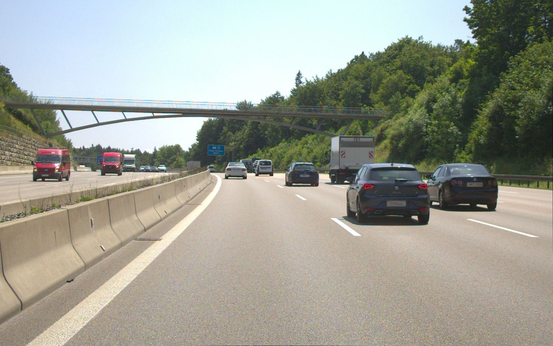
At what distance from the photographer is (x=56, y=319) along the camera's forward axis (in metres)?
9.24

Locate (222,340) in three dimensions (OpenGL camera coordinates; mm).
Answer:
(-443, -1436, -8376)

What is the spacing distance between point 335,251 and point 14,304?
7.85m

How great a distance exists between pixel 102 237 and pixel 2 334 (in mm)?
6265

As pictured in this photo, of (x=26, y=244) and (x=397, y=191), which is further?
(x=397, y=191)

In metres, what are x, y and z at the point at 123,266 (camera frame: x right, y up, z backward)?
(-2.12, -1.35, -13.82)

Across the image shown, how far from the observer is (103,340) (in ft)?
27.4

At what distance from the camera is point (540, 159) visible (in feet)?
247

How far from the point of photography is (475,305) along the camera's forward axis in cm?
1035

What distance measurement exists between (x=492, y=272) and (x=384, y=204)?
829 centimetres

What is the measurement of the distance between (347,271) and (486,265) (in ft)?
7.34

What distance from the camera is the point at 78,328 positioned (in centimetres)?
887

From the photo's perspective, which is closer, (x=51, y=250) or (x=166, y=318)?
(x=166, y=318)

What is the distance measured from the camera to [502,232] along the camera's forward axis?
20.7 metres

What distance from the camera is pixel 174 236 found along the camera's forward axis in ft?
62.6

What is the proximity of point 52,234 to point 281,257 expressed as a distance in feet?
15.5

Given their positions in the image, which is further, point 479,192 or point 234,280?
point 479,192

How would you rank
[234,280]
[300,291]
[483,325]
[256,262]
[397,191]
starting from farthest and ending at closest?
[397,191] > [256,262] > [234,280] > [300,291] > [483,325]

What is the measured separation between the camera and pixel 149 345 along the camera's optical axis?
320 inches

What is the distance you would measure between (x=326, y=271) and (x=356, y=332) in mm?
4592

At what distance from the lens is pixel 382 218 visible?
71.5 feet

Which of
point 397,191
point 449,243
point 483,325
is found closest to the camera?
point 483,325

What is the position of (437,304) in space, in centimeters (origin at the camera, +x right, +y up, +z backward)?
(173, -142, -1048)
